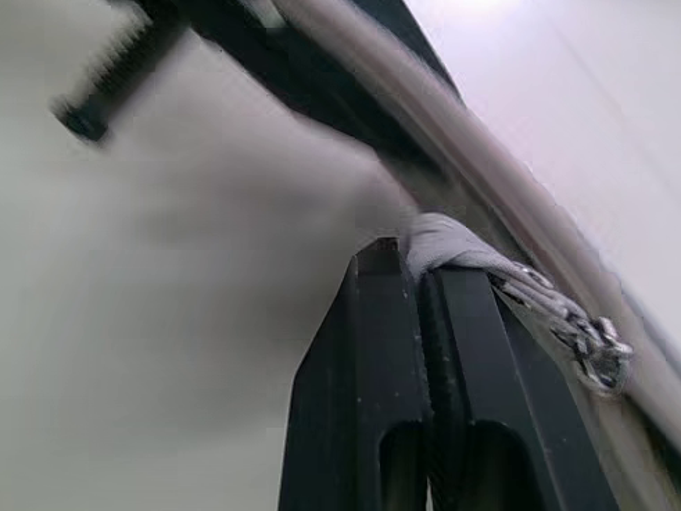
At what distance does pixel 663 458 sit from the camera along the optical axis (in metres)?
0.077

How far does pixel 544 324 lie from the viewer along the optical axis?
7.9 cm

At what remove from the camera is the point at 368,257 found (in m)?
0.079

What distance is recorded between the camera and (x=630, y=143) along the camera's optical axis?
1.098 feet

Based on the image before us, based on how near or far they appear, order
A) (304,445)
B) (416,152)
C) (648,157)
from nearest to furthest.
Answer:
(304,445) → (416,152) → (648,157)

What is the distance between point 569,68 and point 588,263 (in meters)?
0.339

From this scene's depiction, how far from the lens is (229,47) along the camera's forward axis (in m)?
0.120

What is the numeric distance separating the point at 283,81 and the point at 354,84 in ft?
0.062

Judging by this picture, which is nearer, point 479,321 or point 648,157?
point 479,321

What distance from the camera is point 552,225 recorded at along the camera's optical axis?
0.088 meters

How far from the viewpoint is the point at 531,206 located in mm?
89

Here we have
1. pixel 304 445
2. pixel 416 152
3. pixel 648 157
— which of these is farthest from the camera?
pixel 648 157

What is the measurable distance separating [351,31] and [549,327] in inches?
2.57

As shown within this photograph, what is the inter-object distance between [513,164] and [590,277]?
0.023 meters

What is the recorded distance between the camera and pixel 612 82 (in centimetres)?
38.6

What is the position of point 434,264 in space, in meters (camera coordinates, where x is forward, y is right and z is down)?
(0.077, 0.013, 0.001)

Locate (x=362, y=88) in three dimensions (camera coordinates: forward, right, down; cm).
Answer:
(10.6, 0.4, -3.3)

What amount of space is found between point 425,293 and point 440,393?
0.051ft

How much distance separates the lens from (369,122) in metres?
0.111

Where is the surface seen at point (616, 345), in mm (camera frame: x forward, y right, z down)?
(74, 37, 12)

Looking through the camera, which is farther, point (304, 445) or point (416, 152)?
point (416, 152)

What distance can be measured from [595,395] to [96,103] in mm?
142
